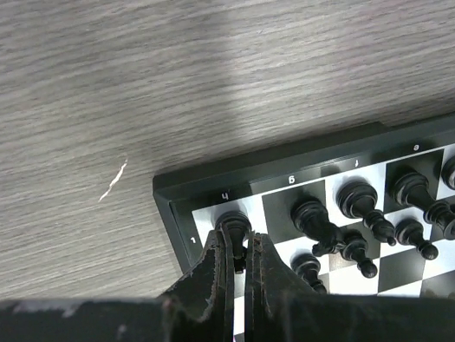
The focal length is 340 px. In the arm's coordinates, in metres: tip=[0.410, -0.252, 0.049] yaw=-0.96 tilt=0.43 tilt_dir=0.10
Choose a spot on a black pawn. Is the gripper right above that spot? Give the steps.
Black pawn: at (409, 231)
Spot straight below the gripper: (235, 220)
Gap right in the picture ≈ 0.093 m
Gap up in the picture ≈ -0.015 m
Picture right, in the arm's axes = (cos(yaw), sin(yaw)) = (cos(-0.96), sin(-0.96)) = (0.574, -0.819)
Picture up, in the arm's axes = (-sin(yaw), cos(yaw)) = (0.819, 0.574)
Move = gap right × picture right + gap up × picture up = 0.093 × (0.574, -0.819) + (-0.015) × (0.819, 0.574) = (0.041, -0.085) m
New position = tip + move = (0.410, -0.252) + (0.041, -0.085) = (0.451, -0.337) m
Distance to move = √(0.041² + (-0.085)²) = 0.094 m
Lined up (within 0.02 m)? 0.094 ≥ 0.02, so no
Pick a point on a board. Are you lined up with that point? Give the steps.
Board: at (261, 183)
Spot straight below the gripper: (235, 220)
Gap right in the picture ≈ 0.012 m
Gap up in the picture ≈ 0.019 m
Picture right, in the arm's axes = (cos(yaw), sin(yaw)) = (cos(-0.96), sin(-0.96)) = (0.574, -0.819)
Picture up, in the arm's axes = (-sin(yaw), cos(yaw)) = (0.819, 0.574)
Move = gap right × picture right + gap up × picture up = 0.012 × (0.574, -0.819) + 0.019 × (0.819, 0.574) = (0.022, 0.001) m
New position = tip + move = (0.410, -0.252) + (0.022, 0.001) = (0.432, -0.251) m
Distance to move = √(0.022² + 0.001²) = 0.022 m
Lined up (within 0.02 m)? 0.022 ≥ 0.02, so no
